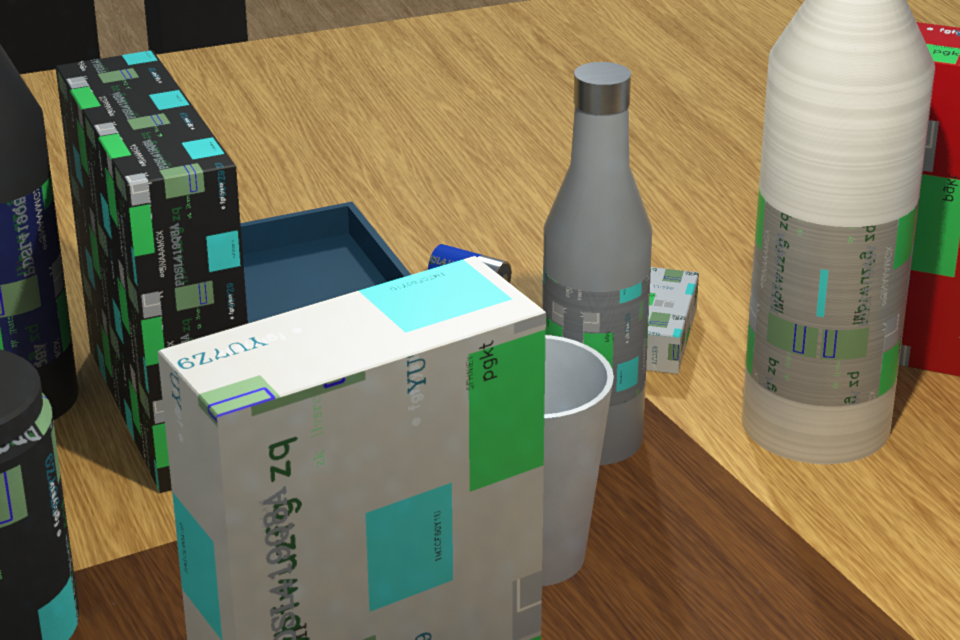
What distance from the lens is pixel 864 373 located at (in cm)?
111.3

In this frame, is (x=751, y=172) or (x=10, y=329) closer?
(x=10, y=329)

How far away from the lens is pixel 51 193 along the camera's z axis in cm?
113.5

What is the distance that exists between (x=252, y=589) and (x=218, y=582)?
1.7 centimetres

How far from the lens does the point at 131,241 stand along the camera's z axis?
1.039 m

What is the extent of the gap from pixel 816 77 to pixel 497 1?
9.559 ft

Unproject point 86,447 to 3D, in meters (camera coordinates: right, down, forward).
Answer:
(-0.231, 0.075, 1.159)

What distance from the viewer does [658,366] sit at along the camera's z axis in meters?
1.225

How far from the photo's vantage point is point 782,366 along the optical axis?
112.0cm

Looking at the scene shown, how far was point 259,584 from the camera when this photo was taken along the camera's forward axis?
2.718 ft

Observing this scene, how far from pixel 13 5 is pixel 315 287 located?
4.566 feet

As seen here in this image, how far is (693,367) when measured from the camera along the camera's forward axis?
4.043 ft

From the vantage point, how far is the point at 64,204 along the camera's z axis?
1426 millimetres

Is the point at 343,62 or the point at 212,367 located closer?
the point at 212,367

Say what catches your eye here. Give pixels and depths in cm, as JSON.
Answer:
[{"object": "box", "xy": [148, 230], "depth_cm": 103.6}]

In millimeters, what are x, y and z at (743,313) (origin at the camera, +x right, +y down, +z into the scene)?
(172, -4, 1289)

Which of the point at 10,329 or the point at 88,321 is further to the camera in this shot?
the point at 88,321

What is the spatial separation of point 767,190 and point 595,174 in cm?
10.0
